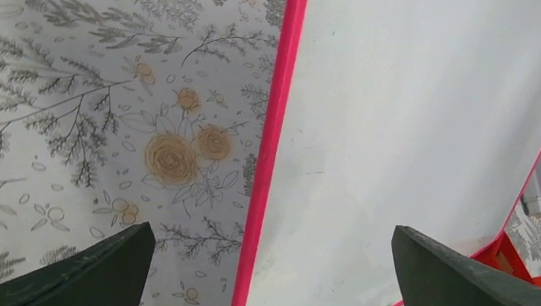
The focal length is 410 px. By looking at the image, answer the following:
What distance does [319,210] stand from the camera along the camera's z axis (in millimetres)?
200

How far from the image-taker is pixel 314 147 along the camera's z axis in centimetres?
17.7

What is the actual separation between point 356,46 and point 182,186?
165 mm

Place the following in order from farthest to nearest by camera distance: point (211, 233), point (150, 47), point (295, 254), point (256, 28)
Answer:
point (256, 28) → point (150, 47) → point (211, 233) → point (295, 254)

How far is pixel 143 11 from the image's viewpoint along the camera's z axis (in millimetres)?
327

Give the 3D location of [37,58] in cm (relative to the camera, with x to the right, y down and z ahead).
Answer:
(-14.5, -5.8, 25.9)

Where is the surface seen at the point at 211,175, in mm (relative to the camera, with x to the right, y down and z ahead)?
(-44, 17, 304)

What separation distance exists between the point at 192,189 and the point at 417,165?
5.99 inches

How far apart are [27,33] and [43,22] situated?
0.048 feet

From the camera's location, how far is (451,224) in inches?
13.56

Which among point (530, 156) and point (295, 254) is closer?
point (295, 254)

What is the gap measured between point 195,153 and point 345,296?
146 mm

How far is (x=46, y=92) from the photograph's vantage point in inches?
9.97

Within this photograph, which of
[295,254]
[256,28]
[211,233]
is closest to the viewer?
[295,254]

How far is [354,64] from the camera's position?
0.172 meters

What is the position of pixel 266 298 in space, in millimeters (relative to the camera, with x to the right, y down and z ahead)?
(-2, 73, 199)

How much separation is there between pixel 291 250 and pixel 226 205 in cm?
11.3

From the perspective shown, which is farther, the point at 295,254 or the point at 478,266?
the point at 295,254

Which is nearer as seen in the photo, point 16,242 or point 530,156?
point 16,242

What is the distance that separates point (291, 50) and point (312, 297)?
14.8 centimetres

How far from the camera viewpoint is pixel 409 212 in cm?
27.4

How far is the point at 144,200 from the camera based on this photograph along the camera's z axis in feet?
0.865

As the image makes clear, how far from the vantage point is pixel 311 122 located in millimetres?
169
